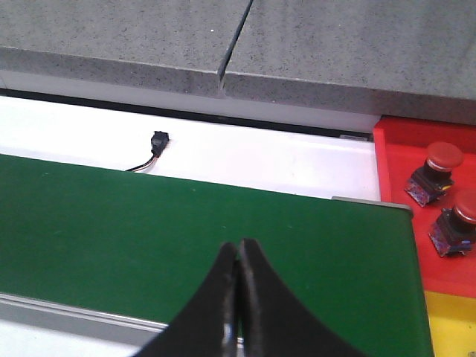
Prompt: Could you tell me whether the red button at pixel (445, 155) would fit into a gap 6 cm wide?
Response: Yes

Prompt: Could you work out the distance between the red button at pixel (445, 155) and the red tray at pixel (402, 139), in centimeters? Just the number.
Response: 11.2

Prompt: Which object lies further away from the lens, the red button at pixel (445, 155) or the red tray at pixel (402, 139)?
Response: red tray

